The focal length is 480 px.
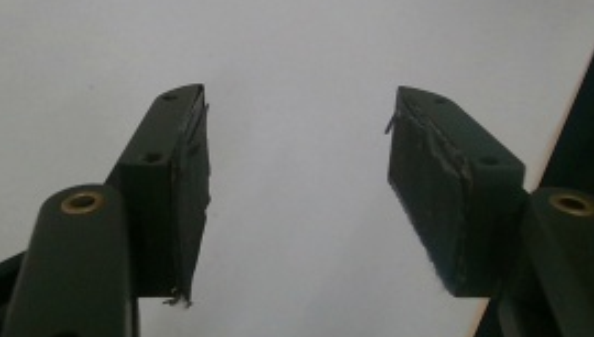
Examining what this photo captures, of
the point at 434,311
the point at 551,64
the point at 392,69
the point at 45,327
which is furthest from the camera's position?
the point at 551,64

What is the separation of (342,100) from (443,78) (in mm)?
55

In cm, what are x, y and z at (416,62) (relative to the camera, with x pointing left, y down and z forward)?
(-5.6, -5.0, 22.3)

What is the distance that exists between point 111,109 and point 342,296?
0.358 ft

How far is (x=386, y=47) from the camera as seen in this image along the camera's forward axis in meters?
0.221

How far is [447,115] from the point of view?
0.321 feet

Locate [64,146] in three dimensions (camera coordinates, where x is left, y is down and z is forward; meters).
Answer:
(0.082, -0.008, 0.164)

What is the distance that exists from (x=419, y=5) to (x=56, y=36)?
0.168m

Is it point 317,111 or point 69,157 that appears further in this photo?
point 317,111

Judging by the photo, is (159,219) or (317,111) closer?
(159,219)

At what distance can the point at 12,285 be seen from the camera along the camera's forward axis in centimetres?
7.2

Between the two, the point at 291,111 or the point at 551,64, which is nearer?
the point at 291,111

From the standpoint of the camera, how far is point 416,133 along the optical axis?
101mm

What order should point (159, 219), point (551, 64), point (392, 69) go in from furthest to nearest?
point (551, 64)
point (392, 69)
point (159, 219)

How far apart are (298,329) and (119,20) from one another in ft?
0.447

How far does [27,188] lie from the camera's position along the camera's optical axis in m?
0.156

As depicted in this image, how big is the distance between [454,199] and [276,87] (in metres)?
0.124

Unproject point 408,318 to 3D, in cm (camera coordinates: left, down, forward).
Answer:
(-4.1, 5.5, 18.2)

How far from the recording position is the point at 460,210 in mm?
83

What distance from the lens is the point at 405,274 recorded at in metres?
0.188

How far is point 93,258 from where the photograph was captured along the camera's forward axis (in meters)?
0.063

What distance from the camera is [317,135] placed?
0.196 m

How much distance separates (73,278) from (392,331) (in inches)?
5.58
